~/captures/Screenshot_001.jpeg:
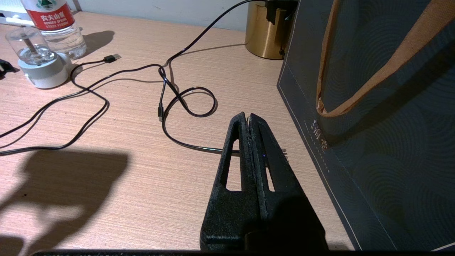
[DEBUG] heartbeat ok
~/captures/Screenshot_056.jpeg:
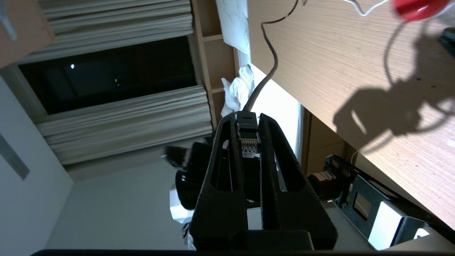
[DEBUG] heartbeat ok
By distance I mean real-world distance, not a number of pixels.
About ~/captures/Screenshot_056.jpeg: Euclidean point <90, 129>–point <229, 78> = 1597 millimeters
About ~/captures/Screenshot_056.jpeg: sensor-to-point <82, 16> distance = 2003 millimeters
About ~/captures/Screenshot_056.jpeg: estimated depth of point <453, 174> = 353 millimeters
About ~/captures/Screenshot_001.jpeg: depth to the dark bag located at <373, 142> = 228 millimeters
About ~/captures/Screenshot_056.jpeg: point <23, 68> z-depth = 2274 millimeters
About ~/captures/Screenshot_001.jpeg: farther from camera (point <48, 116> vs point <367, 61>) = point <48, 116>
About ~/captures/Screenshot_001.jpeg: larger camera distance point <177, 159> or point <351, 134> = point <177, 159>
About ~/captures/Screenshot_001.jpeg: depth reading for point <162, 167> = 323 millimeters
